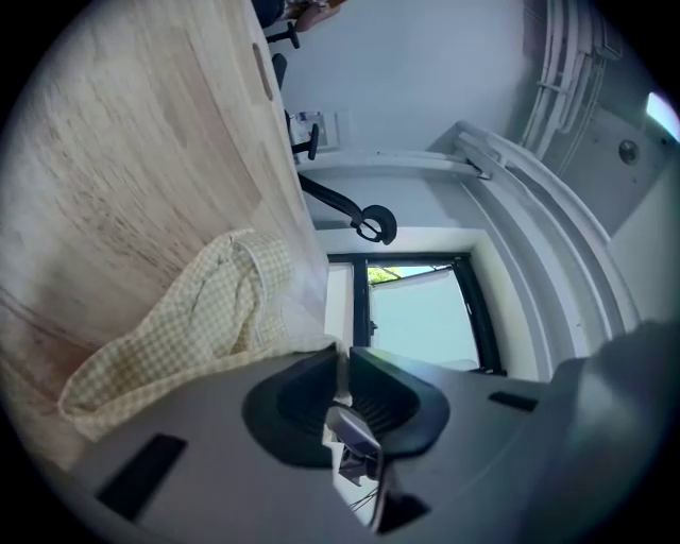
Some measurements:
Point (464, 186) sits 1.23 m from the camera.
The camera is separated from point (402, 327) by 1.12 m.
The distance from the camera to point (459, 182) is 1.26 m.
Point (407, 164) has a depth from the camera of 1.12 m.
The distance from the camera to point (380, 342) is 1.12 m.
